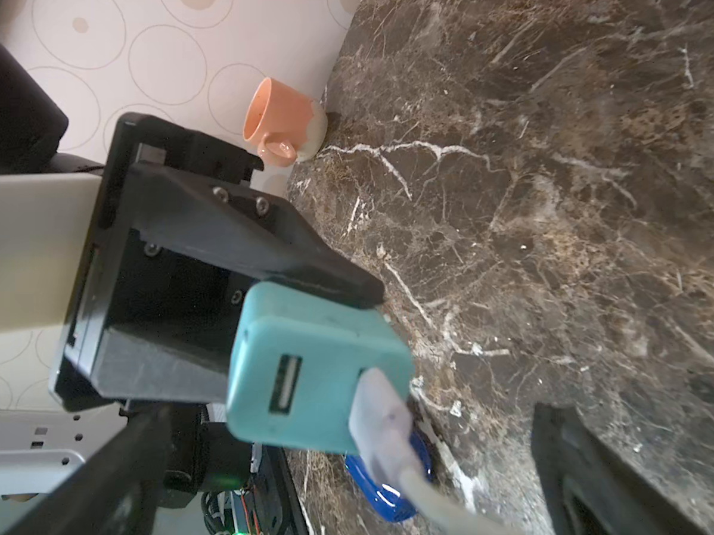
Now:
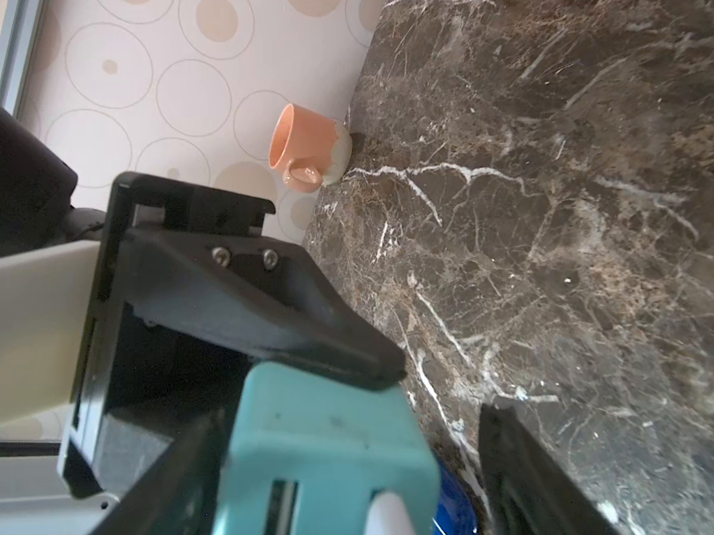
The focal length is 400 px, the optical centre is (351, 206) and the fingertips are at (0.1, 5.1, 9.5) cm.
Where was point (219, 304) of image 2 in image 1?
[222, 231]
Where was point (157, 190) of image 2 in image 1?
[160, 132]
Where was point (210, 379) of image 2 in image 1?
[198, 313]
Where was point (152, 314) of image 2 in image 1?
[157, 239]
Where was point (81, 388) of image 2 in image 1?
[78, 310]
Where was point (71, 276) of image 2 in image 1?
[74, 203]
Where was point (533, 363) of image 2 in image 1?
[488, 322]
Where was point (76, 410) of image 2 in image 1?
[71, 330]
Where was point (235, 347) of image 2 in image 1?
[236, 269]
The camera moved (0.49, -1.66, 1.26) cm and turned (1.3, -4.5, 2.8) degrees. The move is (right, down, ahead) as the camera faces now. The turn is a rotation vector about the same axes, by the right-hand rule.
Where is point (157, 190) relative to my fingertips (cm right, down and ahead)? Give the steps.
In image 1: (160, 132)
Lens distortion: small, but non-square pixels can throw off triangulation
Depth by eye: about 13.9 cm
Right of the camera = (x - centre x) * depth / focal length = (157 - 351) * 13.9 / 400 = -6.7 cm
Down from the camera = (y - centre y) * depth / focal length = (190 - 206) * 13.9 / 400 = -0.6 cm
From the fingertips = (right, down, depth) - fingertips = (-6.7, -0.6, 13.9) - (0.1, 5.1, 9.5) = (-6.8, -5.7, 4.4) cm
Would closing now pinch that exact spot? no
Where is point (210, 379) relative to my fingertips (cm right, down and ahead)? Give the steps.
In image 1: (198, 313)
Lens distortion: small
With the camera's turn undone = (198, 313) rotated by (-1.3, 4.5, -2.8) degrees = (238, 326)
Shift in y = 326 - 379 = -53 px
Pixels from centre = 326 - 206 = 120 px
Depth = (focal length * move down - pixels from centre * move ahead) / shift = (400 * (-1.66) - 120 * 1.26) / (-53) = (-664 - 151.2) / (-53) = -815.2 / (-53) = 15.4 cm
Right of the camera: about -5.5 cm
Down from the camera: about 6.2 cm
From the fingertips = (right, down, depth) - fingertips = (-5.5, 6.2, 15.4) - (0.1, 5.1, 9.5) = (-5.6, 1.1, 5.9) cm
Would closing now pinch that exact spot? no
